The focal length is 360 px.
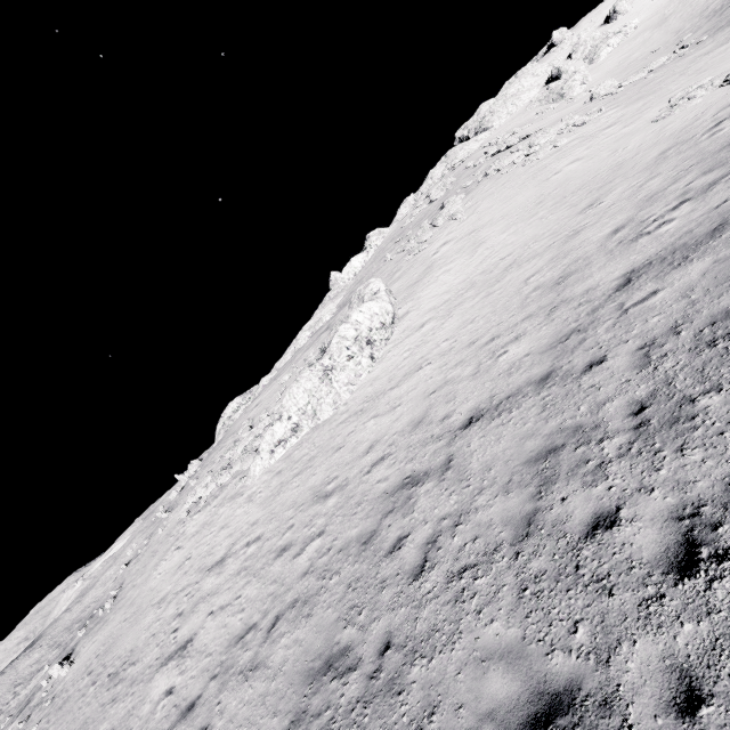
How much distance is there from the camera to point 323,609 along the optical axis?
794cm

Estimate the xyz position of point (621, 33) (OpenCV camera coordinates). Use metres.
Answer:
(40.82, -52.82, 58.19)

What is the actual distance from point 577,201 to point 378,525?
18.3 metres

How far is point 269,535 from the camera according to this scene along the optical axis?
42.2 ft

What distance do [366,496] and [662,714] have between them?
7.64 m

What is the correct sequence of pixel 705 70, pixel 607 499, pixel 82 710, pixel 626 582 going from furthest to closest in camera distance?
pixel 705 70
pixel 82 710
pixel 607 499
pixel 626 582

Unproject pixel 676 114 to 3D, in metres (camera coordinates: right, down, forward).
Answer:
(16.37, -13.14, 19.16)

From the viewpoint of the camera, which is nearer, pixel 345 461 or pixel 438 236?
pixel 345 461

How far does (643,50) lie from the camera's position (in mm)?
49125

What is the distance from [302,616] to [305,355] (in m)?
21.4

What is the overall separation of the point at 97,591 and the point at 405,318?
87.6 m

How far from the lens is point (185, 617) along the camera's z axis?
12.6 m

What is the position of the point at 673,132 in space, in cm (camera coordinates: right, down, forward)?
(1487, -1119, 1759)

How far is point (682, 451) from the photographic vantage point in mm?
5086

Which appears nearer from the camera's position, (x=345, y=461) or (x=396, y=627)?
(x=396, y=627)

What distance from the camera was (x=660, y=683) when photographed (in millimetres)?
3424

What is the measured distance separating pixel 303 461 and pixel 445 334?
834cm

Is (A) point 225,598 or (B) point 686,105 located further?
(B) point 686,105

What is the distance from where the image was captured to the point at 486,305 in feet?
51.5

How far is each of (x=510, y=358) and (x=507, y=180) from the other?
2322cm

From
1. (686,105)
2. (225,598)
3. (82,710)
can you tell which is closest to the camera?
(225,598)

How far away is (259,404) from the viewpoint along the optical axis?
28.1m

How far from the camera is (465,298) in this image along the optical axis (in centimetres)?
1784
